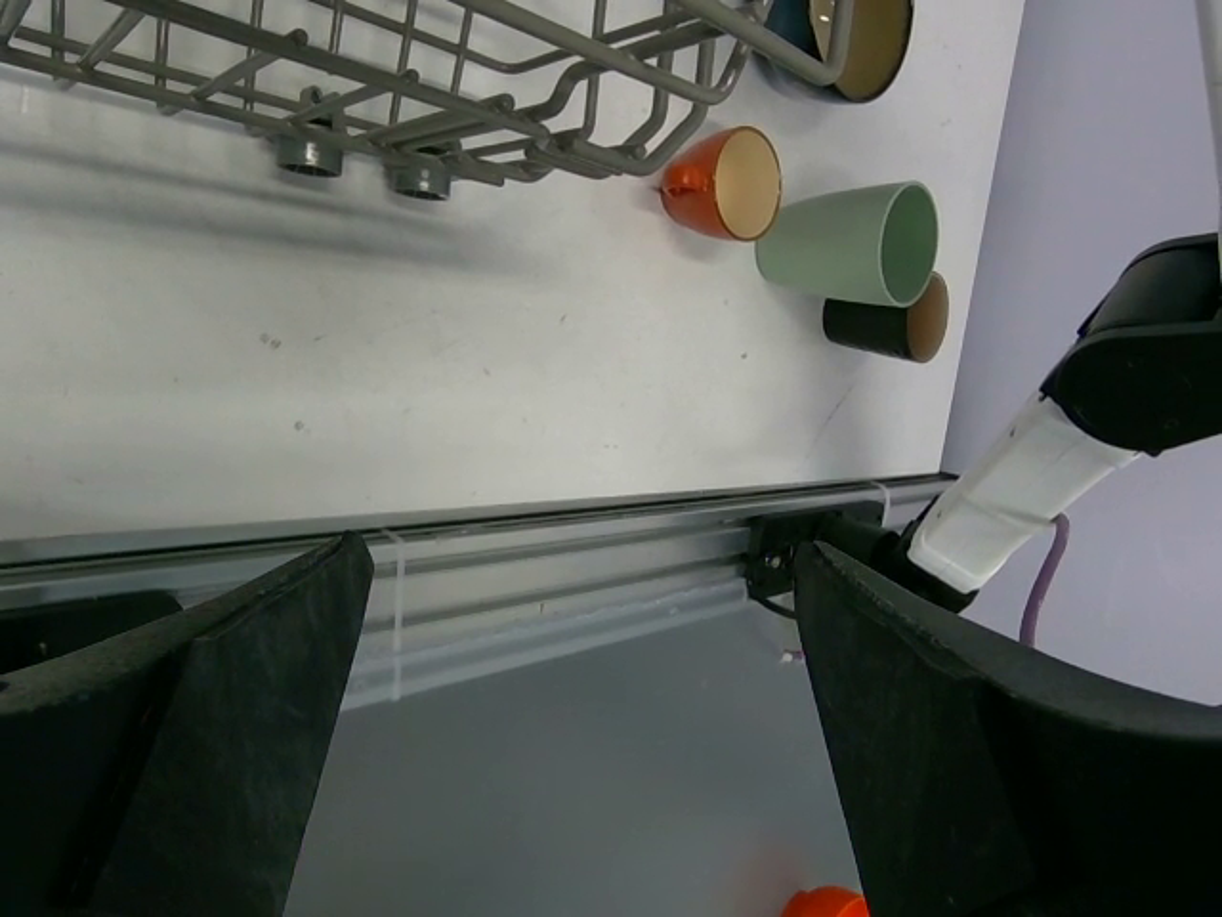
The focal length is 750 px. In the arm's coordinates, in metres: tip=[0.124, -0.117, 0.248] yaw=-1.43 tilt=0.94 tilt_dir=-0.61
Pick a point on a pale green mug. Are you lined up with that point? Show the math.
Pale green mug: at (854, 237)
Going straight down, the gripper lands at: (215, 400)
Error right in the image ≈ 0.356 m
Error up in the image ≈ 0.080 m
Image right, in the arm's axes = (cos(yaw), sin(yaw)) = (cos(-1.43), sin(-1.43)) = (0.140, -0.990)
Image up, in the arm's axes = (-sin(yaw), cos(yaw)) = (0.990, 0.140)
Move = error right · image right + error up · image up = 0.356 · (0.140, -0.990) + 0.080 · (0.990, 0.140) = (0.129, -0.341) m
Target = tip + move = (0.124, -0.117) + (0.129, -0.341) = (0.253, -0.458) m
Distance to move = √(0.129² + (-0.341)²) = 0.365 m
Lined up (within 0.02 m)? 0.365 ≥ 0.02, so no
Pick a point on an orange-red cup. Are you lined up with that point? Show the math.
Orange-red cup: at (726, 182)
Going straight down, the gripper lands at: (215, 400)
Error right in the image ≈ 0.267 m
Error up in the image ≈ 0.108 m
Image right, in the arm's axes = (cos(yaw), sin(yaw)) = (cos(-1.43), sin(-1.43)) = (0.140, -0.990)
Image up, in the arm's axes = (-sin(yaw), cos(yaw)) = (0.990, 0.140)
Move = error right · image right + error up · image up = 0.267 · (0.140, -0.990) + 0.108 · (0.990, 0.140) = (0.144, -0.249) m
Target = tip + move = (0.124, -0.117) + (0.144, -0.249) = (0.268, -0.366) m
Distance to move = √(0.144² + (-0.249)²) = 0.288 m
Lined up (within 0.02 m)? 0.288 ≥ 0.02, so no
